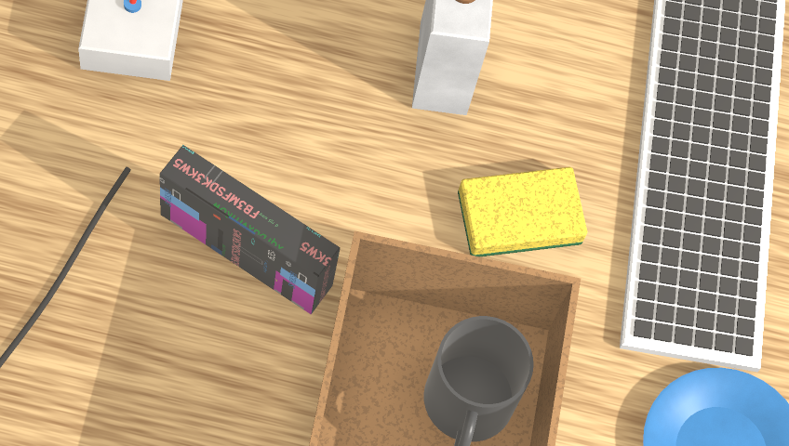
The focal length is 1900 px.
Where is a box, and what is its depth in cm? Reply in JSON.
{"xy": [247, 229], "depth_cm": 165.7}
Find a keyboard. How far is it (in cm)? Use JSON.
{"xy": [705, 182], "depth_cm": 181.1}
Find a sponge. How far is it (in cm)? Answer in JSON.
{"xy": [522, 212], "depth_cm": 176.5}
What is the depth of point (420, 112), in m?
1.825
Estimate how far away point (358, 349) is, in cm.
171.9
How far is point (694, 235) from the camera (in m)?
1.784
